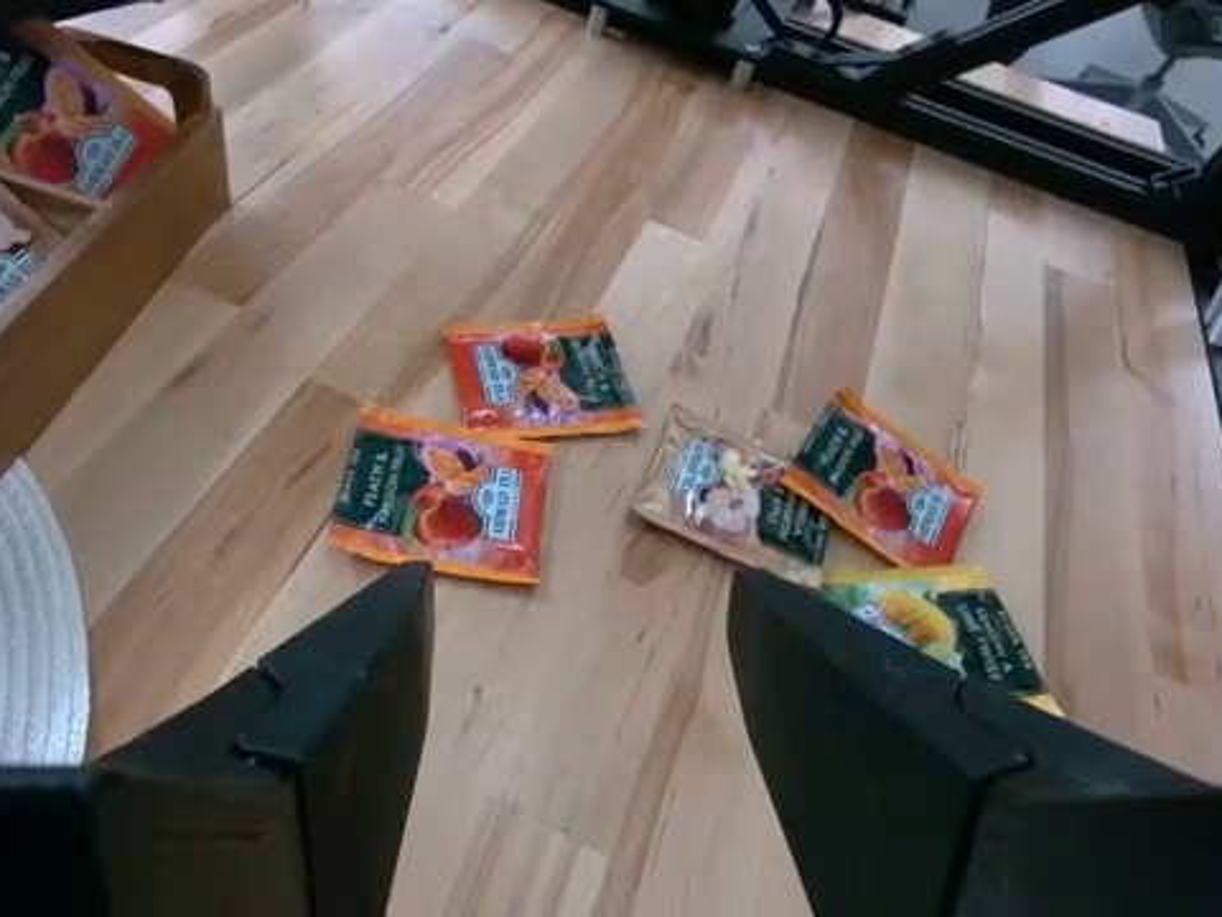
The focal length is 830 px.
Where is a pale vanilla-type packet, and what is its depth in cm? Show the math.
Pixel: (714, 495)
Opposite edges: (652, 459), (826, 536)
Apparent span = sqrt((826 - 652)**2 + (536 - 459)**2) = 190 px
True span ~ 7.5 cm
Depth = focal length * true span / apparent span = 830 * 7.5 / 190 = 32.8 cm
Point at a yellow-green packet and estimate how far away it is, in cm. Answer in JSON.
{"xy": [935, 607], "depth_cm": 31.2}
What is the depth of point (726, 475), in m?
0.33
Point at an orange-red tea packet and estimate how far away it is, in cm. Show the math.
Pixel: (444, 492)
Opposite edges: (344, 475), (540, 520)
Apparent span = sqrt((540 - 344)**2 + (520 - 475)**2) = 201 px
True span ~ 7.4 cm
Depth = focal length * true span / apparent span = 830 * 7.4 / 201 = 30.6 cm
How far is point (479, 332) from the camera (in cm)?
36.2
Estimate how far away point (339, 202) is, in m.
0.41
